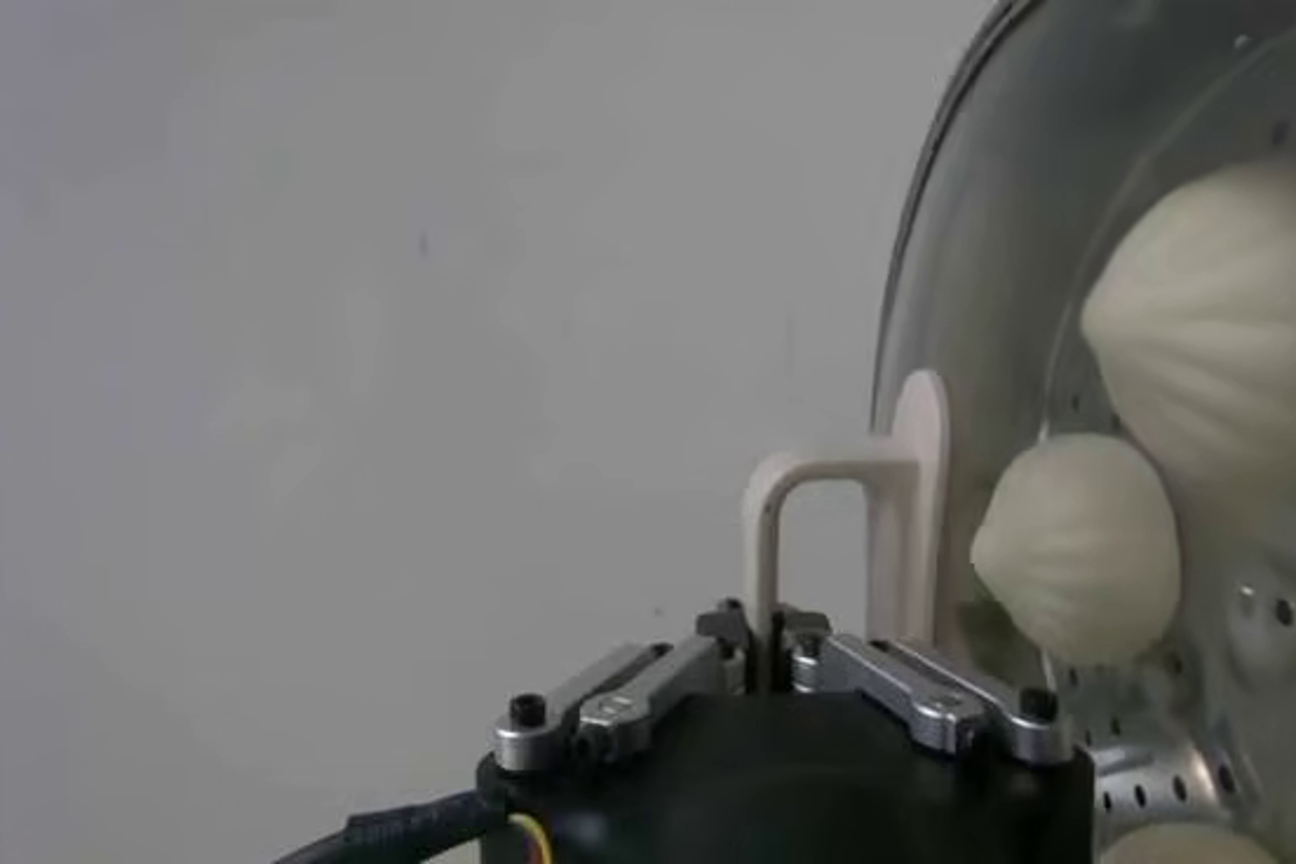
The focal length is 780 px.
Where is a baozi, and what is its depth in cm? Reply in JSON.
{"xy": [1269, 318], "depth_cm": 15.8}
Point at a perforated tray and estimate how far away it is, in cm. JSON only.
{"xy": [1276, 623], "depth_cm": 20.6}
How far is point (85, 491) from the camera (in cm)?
47.9
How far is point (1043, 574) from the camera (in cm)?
24.8
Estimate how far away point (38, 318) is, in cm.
46.3
